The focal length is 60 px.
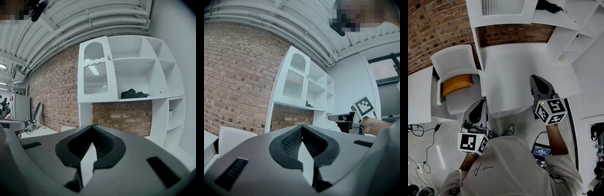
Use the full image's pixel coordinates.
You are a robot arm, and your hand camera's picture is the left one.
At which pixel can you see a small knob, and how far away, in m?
(108,57), 0.380 m

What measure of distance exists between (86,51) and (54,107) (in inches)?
40.50

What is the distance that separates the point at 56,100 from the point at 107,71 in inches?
39.02

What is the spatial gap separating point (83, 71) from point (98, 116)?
1.785 ft

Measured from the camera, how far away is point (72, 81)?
32.81 inches

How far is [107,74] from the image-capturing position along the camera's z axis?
38.8 cm

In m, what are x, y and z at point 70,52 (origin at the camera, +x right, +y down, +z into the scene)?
(-0.532, -0.942, 0.914)

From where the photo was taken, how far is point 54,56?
103.9 centimetres

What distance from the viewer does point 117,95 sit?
1.192 feet

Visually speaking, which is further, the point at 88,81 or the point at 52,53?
the point at 52,53

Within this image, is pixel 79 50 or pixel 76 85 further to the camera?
pixel 76 85

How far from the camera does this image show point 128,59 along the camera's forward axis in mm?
382

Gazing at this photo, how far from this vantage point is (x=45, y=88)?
1004mm

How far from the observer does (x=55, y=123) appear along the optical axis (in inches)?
34.19

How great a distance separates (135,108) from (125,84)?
0.31m

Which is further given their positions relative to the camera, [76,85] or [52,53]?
[52,53]

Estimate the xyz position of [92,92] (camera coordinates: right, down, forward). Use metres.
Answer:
(-0.040, -0.038, 0.420)

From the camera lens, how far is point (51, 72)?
99.2cm
